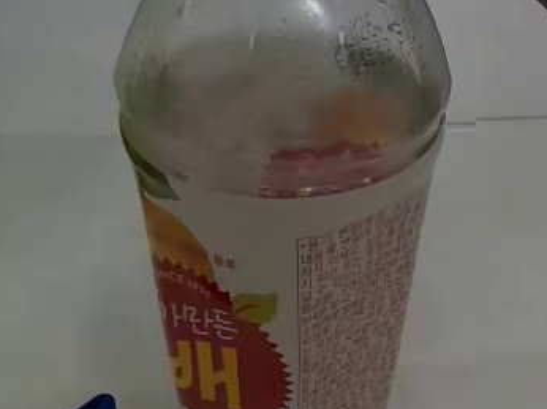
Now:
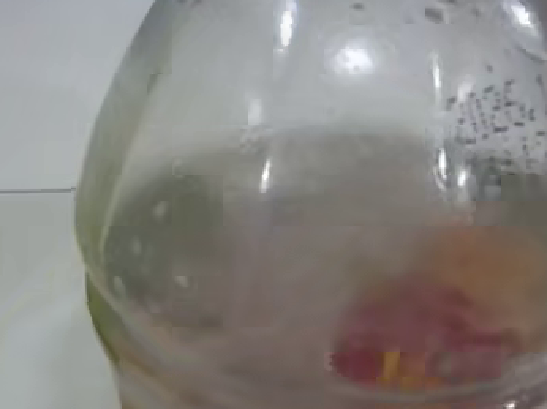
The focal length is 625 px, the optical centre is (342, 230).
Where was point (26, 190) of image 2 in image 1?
[56, 137]
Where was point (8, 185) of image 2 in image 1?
[41, 133]
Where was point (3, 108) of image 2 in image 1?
[32, 73]
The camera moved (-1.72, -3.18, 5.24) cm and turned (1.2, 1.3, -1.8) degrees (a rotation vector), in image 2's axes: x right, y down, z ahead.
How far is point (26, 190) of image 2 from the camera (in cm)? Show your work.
Match in image 1: (56, 137)
Lens distortion: small
Without the rotation = (56, 137) rotated by (-1.2, -1.3, 1.8) degrees = (42, 140)
Shift in y = 140 - 190 = -50 px
Pixels from centre = 140 - 230 = -90 px
Depth = (focal length × move down - pixels from centre × move ahead) / shift = (625 × (-3.18) - (-90) × 5.24) / (-50) = (-1987.5 - (-471.6)) / (-50) = -1515.9 / (-50) = 30.3 cm
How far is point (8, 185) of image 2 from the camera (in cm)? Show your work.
Match in image 1: (41, 133)
Lens distortion: small
Without the rotation = (41, 133) rotated by (-1.2, -1.3, 1.8) degrees = (27, 136)
Shift in y = 136 - 185 = -49 px
Pixels from centre = 136 - 230 = -94 px
Depth = (focal length × move down - pixels from centre × move ahead) / shift = (625 × (-3.18) - (-94) × 5.24) / (-49) = (-1987.5 - (-492.56)) / (-49) = -1494.94 / (-49) = 30.5 cm
